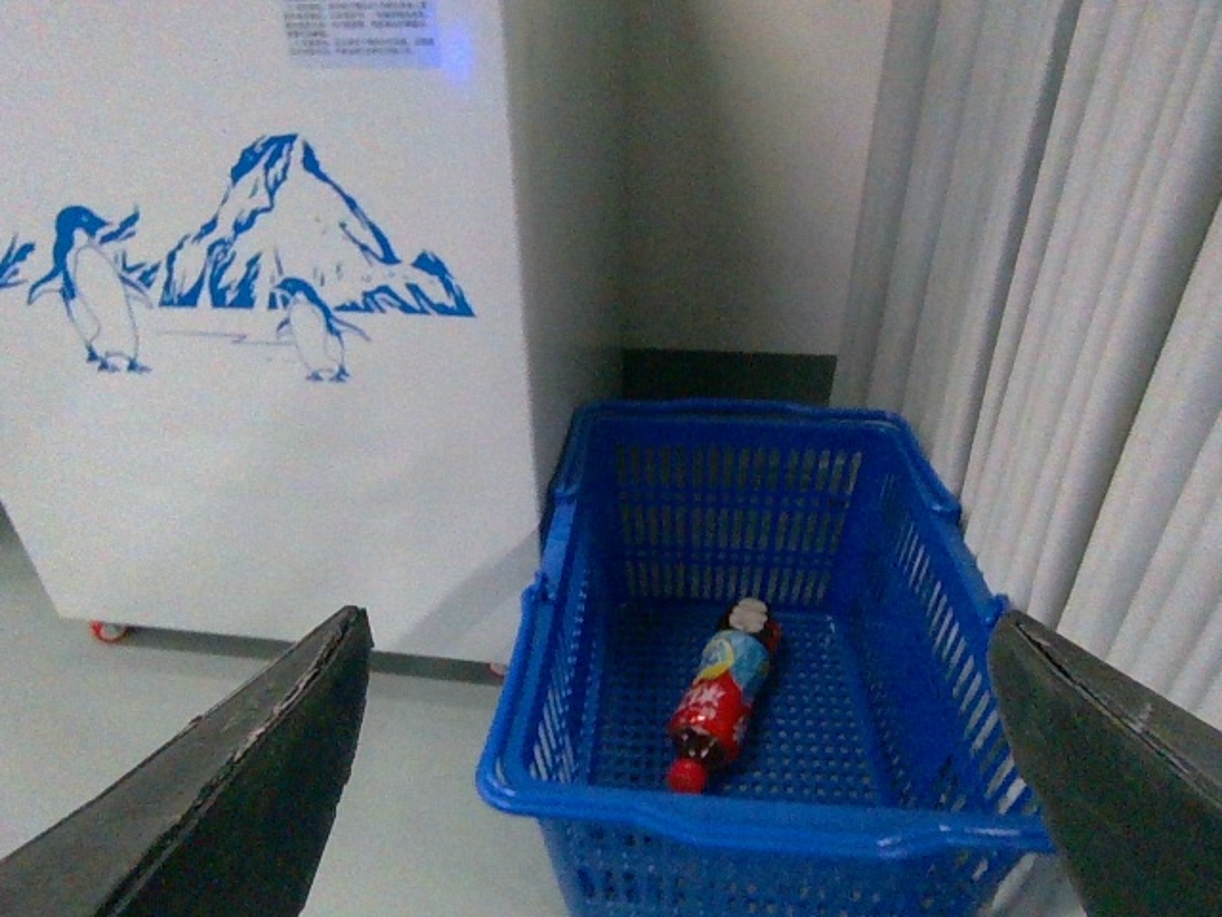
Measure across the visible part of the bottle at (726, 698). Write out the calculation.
Real span: about 5.8 cm
Edge pixels: (690, 685), (751, 707)
Apparent span = sqrt((751 - 690)^2 + (707 - 685)^2) = 65 px
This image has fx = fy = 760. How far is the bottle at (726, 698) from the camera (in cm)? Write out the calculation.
Depth = focal length * real span / apparent span = 760 * 5.8 / 65 = 67.8 cm
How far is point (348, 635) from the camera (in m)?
0.091
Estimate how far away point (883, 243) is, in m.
0.820
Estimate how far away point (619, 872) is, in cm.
48.3
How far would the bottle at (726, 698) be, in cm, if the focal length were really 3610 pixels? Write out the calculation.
Depth = focal length * real span / apparent span = 3610 * 5.8 / 65 = 322.1 cm
